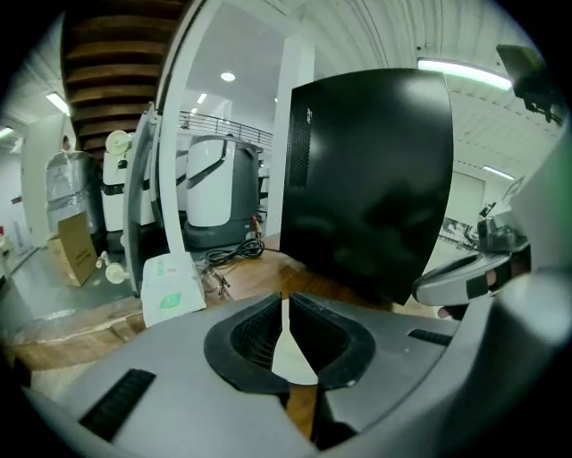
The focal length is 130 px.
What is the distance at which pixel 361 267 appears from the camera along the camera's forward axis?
343mm

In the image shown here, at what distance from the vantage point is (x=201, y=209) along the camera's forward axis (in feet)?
3.94

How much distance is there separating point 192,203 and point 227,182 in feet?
1.40

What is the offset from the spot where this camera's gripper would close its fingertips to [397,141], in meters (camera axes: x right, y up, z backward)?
(0.246, 0.254, -0.116)

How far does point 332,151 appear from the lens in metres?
0.33

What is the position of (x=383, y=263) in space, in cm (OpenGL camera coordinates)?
(25.4, -9.1, -30.3)

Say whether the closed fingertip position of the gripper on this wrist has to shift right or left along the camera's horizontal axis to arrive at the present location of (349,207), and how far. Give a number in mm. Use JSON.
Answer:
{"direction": "right", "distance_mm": 157}

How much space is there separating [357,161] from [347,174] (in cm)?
4.2

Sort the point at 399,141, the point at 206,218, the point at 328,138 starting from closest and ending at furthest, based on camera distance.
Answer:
the point at 399,141 → the point at 328,138 → the point at 206,218

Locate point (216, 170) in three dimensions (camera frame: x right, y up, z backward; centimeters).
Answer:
(-66.3, 55.8, -114.7)

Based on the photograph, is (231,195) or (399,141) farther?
(231,195)

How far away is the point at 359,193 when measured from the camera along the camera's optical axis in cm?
31.1

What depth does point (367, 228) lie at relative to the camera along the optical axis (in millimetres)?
317

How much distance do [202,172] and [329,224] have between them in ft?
4.28

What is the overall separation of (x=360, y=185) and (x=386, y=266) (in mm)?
219

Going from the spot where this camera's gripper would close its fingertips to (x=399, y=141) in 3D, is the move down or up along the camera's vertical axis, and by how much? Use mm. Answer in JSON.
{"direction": "up", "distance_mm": 253}

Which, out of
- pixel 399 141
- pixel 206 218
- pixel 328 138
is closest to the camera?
pixel 399 141

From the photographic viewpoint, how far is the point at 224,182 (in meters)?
1.20

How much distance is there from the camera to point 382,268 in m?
0.31

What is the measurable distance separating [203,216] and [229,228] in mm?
288

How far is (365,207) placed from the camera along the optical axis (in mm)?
310

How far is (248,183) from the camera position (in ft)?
4.47

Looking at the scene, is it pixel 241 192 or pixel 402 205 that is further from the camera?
pixel 241 192

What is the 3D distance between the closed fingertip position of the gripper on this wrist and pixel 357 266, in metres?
0.31

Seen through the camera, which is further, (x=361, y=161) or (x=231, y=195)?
(x=231, y=195)

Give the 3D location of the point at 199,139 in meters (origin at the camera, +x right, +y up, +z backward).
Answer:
(-0.850, 0.882, -1.049)

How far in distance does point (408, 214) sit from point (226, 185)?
53.24 inches
